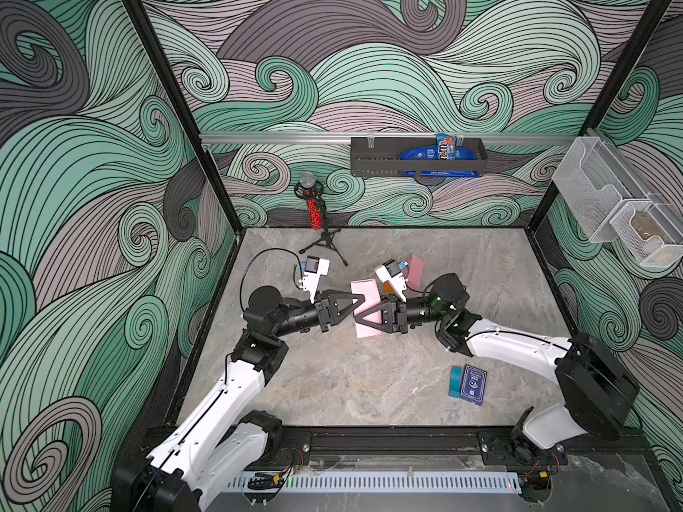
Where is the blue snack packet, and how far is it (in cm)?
(446, 149), 91.7 cm
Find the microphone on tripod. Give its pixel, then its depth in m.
(307, 187), 1.016 m
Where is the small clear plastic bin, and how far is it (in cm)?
(647, 234), 67.1 cm
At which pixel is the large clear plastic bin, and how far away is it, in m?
(592, 185), 0.801 m
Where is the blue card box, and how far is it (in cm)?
(474, 379), 83.9 cm
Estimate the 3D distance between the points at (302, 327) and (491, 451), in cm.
54.5
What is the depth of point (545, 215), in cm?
118.9
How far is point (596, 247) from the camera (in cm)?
93.5
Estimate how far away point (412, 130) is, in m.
0.971
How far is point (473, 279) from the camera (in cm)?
108.1
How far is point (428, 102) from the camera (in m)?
0.907
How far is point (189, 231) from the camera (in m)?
0.960
